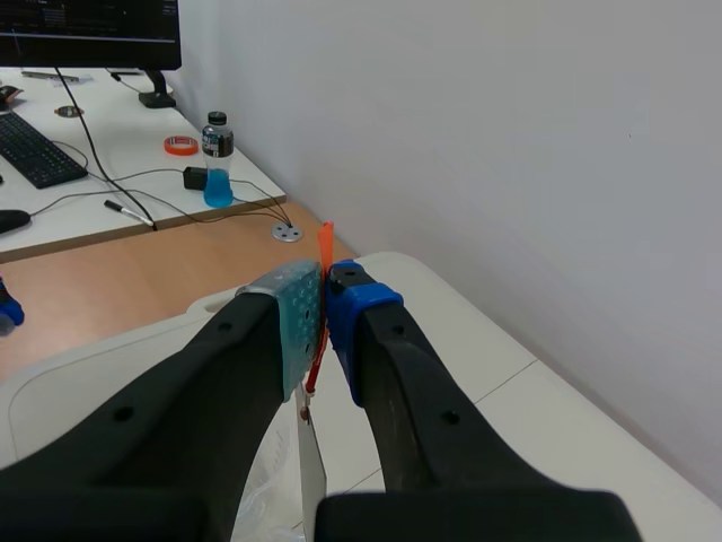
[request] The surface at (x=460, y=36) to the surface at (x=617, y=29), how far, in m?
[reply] 0.230
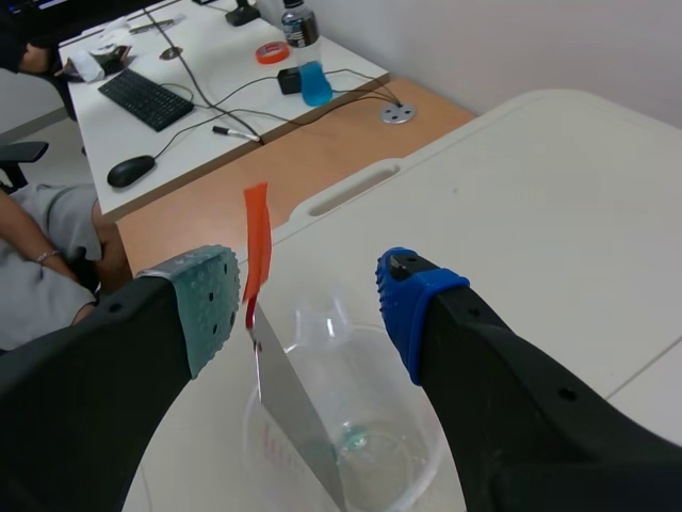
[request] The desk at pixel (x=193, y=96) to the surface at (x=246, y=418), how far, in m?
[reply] 0.980
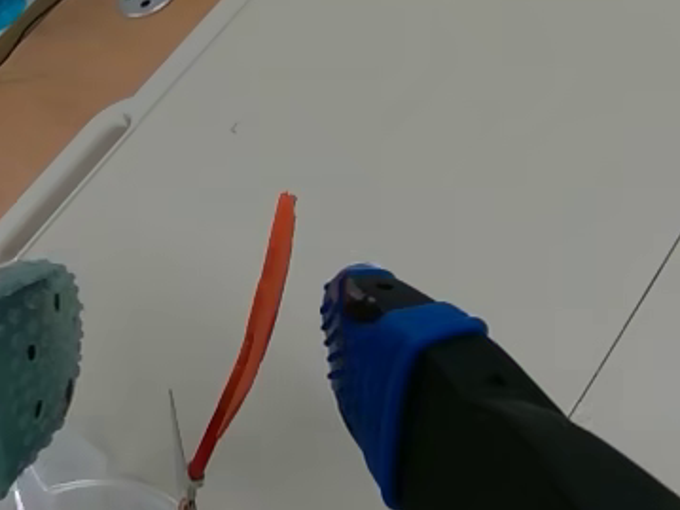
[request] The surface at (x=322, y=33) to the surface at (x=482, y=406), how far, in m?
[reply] 0.353
